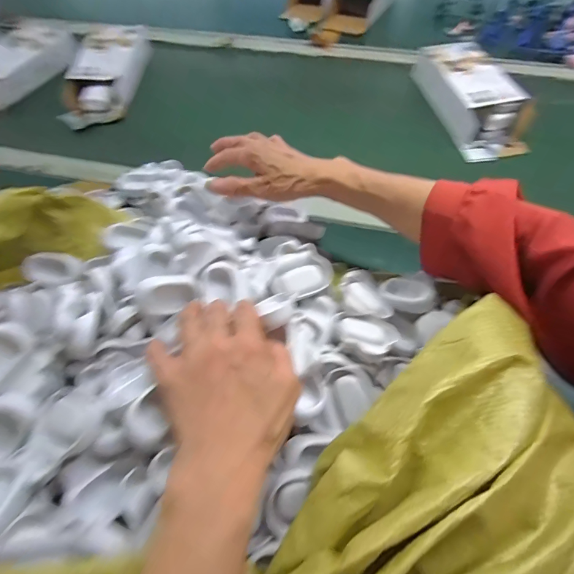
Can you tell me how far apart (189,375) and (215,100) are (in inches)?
25.83

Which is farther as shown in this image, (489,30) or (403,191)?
(489,30)

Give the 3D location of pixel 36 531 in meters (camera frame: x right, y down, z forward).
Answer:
(-0.155, 0.151, 0.217)

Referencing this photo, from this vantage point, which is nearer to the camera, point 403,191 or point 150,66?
point 403,191

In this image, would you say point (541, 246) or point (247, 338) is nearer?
point (247, 338)

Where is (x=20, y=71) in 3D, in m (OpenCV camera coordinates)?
(-0.482, -0.390, 0.636)

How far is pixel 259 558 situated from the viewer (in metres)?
0.223

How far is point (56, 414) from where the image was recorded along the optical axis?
287 millimetres

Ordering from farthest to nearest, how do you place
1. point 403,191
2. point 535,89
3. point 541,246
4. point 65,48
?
point 65,48, point 535,89, point 403,191, point 541,246

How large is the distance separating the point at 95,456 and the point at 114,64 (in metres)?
0.683

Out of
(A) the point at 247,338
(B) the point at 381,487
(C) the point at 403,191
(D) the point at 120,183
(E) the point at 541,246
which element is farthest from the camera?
(D) the point at 120,183

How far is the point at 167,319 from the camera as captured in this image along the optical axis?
1.127 feet

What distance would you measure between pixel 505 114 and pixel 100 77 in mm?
695

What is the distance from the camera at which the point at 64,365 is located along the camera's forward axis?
1.055 feet

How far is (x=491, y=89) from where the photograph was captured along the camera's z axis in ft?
1.865

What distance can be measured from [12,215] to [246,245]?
0.252m

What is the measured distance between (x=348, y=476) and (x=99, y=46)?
832 mm

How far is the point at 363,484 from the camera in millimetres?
193

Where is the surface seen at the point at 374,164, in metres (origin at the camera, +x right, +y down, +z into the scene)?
(0.175, -0.246, 0.703)

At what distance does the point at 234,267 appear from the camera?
36.2cm

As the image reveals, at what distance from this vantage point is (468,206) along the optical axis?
311mm

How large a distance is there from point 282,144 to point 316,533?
0.392m

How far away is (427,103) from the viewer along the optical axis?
636 millimetres
